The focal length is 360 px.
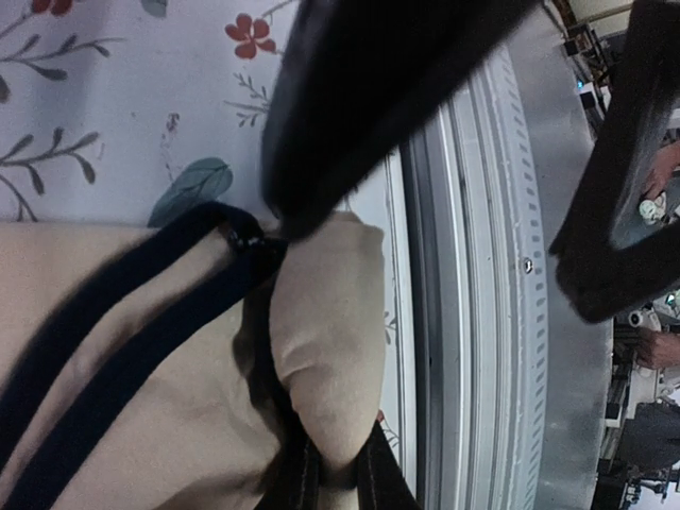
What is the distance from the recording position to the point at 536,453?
218 millimetres

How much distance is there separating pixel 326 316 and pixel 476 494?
174mm

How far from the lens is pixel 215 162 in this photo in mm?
92

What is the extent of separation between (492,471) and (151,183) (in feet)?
0.743

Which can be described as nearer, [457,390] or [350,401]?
[350,401]

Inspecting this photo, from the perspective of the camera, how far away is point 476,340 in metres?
0.169

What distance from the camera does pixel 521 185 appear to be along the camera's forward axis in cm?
21.8

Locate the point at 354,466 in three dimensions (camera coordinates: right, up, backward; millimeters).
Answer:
(4, -47, -69)

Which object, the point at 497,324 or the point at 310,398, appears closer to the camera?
the point at 310,398

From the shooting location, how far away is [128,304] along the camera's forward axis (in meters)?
0.069

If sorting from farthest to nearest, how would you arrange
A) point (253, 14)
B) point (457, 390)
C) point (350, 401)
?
point (457, 390), point (253, 14), point (350, 401)

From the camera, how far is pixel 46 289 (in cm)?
5.9

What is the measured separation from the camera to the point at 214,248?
0.084m

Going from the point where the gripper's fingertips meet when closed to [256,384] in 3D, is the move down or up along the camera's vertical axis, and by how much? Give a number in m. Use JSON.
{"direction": "up", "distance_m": 0.018}

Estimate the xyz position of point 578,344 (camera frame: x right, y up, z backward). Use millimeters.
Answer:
(244, -96, -303)

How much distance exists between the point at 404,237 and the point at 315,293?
9.5cm

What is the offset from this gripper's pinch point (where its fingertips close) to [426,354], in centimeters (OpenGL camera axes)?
(4.4, 0.0, -7.7)

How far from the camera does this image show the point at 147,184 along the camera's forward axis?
0.079 meters

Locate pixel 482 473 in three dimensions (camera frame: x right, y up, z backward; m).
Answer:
(0.083, -0.127, -0.168)

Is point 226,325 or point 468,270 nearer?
point 226,325

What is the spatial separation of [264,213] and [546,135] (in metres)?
0.292

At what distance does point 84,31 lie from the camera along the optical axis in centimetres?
6.7

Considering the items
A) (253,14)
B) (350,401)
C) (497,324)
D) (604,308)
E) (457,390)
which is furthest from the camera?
(497,324)

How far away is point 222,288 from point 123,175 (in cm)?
3.7

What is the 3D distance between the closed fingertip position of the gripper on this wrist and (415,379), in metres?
0.084

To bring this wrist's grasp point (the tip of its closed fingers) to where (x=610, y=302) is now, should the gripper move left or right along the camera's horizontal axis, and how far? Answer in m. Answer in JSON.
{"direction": "right", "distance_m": 0.049}

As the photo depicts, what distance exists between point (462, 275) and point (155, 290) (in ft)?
0.436
